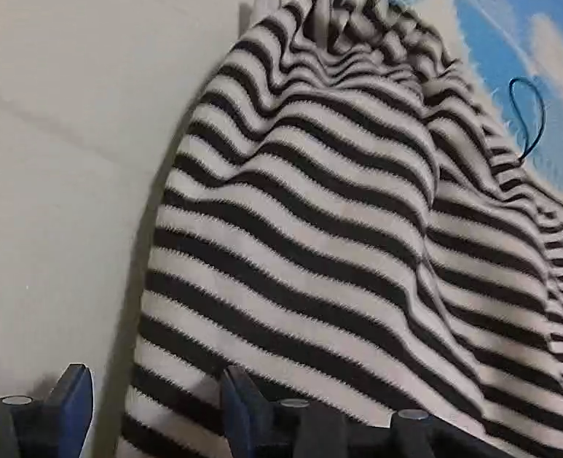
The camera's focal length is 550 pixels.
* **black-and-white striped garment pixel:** x=323, y=227
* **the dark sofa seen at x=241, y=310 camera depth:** no dark sofa visible
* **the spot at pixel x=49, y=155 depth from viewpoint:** 20 cm
